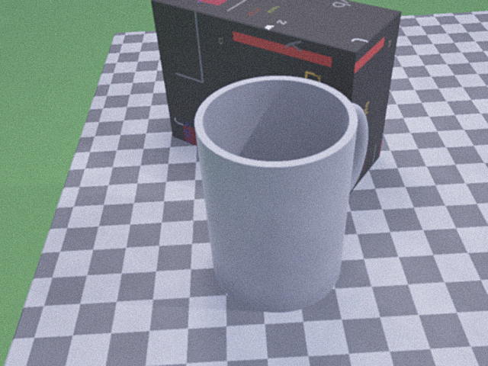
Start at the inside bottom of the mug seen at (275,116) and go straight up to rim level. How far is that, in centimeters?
13
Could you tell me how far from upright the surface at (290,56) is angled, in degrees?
0
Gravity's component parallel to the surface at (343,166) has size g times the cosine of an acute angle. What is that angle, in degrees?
0
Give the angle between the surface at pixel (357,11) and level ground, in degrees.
0
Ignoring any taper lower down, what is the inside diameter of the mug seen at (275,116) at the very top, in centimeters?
9
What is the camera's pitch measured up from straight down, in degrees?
50
